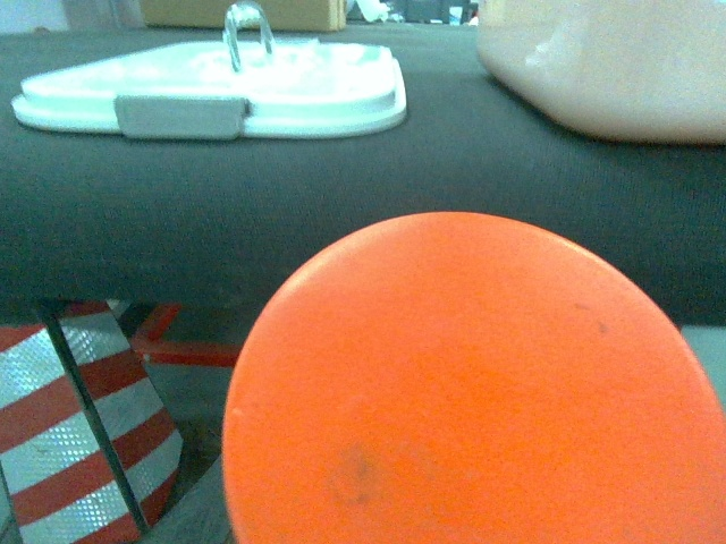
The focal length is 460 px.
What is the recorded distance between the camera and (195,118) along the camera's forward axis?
0.773ft

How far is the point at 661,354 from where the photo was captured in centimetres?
6.5

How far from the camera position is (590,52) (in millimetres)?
215

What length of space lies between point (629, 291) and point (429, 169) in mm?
158

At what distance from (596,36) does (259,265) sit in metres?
0.190

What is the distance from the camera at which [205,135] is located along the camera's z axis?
0.238 m

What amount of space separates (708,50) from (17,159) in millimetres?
334

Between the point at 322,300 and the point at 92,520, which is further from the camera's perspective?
the point at 92,520

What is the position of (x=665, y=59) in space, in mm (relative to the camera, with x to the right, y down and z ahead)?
(133, -99, 203)

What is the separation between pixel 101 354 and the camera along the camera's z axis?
0.634 meters

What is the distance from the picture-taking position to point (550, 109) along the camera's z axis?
25.3 cm

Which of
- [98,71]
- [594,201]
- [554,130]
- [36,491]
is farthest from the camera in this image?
[36,491]

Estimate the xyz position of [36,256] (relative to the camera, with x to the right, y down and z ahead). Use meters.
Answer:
(-0.167, -0.012, 0.229)

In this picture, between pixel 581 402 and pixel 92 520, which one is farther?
pixel 92 520

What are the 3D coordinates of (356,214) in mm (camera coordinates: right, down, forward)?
(-6, -30, 205)

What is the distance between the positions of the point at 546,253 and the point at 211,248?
175mm

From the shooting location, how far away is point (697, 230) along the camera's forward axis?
0.667 ft

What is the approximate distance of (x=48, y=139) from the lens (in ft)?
0.804

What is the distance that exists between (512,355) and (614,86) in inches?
8.13

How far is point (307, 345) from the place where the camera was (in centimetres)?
6.7

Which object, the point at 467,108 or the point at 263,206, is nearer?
the point at 263,206

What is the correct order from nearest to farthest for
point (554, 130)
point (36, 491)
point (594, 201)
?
1. point (594, 201)
2. point (554, 130)
3. point (36, 491)

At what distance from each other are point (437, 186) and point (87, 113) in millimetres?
193
